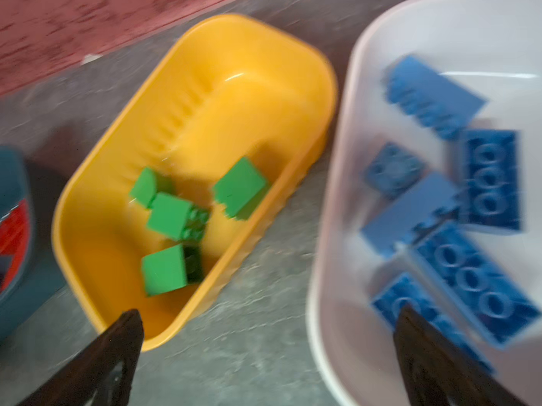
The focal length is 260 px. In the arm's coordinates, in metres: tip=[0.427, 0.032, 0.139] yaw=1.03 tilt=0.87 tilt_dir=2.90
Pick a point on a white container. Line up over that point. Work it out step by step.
White container: pixel (539, 45)
Going straight down, the gripper lands at: (314, 301)
Offset right in the picture ≈ 0.170 m
Offset up in the picture ≈ 0.154 m
Picture right, in the arm's axes = (cos(yaw), sin(yaw)) = (cos(1.03), sin(1.03)) = (0.515, 0.857)
Picture up, in the arm's axes = (-sin(yaw), cos(yaw)) = (-0.857, 0.515)
Move = offset right × picture right + offset up × picture up = 0.170 × (0.515, 0.857) + 0.154 × (-0.857, 0.515) = (-0.044, 0.225) m
New position = tip + move = (0.427, 0.032) + (-0.044, 0.225) = (0.383, 0.257) m
Length of the move = √((-0.044)² + 0.225²) = 0.229 m
Already lined up (within 0.02 m)? 0.229 ≥ 0.02, so no
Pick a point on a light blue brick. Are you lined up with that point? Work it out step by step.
Light blue brick: pixel (488, 148)
Going straight down, the gripper lands at: (314, 301)
Offset right in the picture ≈ 0.128 m
Offset up in the picture ≈ 0.092 m
Picture right, in the arm's axes = (cos(yaw), sin(yaw)) = (cos(1.03), sin(1.03)) = (0.515, 0.857)
Picture up, in the arm's axes = (-sin(yaw), cos(yaw)) = (-0.857, 0.515)
Move = offset right × picture right + offset up × picture up = 0.128 × (0.515, 0.857) + 0.092 × (-0.857, 0.515) = (-0.013, 0.157) m
New position = tip + move = (0.427, 0.032) + (-0.013, 0.157) = (0.414, 0.189) m
Length of the move = √((-0.013)² + 0.157²) = 0.158 m
Lined up (within 0.02 m)? 0.158 ≥ 0.02, so no
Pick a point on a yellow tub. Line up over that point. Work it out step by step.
Yellow tub: pixel (237, 95)
Going straight down, the gripper lands at: (314, 301)
Offset right in the picture ≈ -0.066 m
Offset up in the picture ≈ 0.189 m
Picture right, in the arm's axes = (cos(yaw), sin(yaw)) = (cos(1.03), sin(1.03)) = (0.515, 0.857)
Picture up, in the arm's axes = (-sin(yaw), cos(yaw)) = (-0.857, 0.515)
Move = offset right × picture right + offset up × picture up = -0.066 × (0.515, 0.857) + 0.189 × (-0.857, 0.515) = (-0.196, 0.041) m
New position = tip + move = (0.427, 0.032) + (-0.196, 0.041) = (0.231, 0.073) m
Length of the move = √((-0.196)² + 0.041²) = 0.200 m
Already lined up (within 0.02 m)? 0.200 ≥ 0.02, so no
